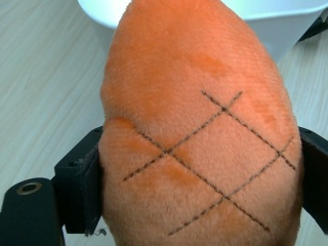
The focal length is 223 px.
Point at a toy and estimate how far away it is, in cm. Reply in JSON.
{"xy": [198, 138], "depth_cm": 6.1}
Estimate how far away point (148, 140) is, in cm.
6.2
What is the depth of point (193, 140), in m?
0.06
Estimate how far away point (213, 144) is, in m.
0.06
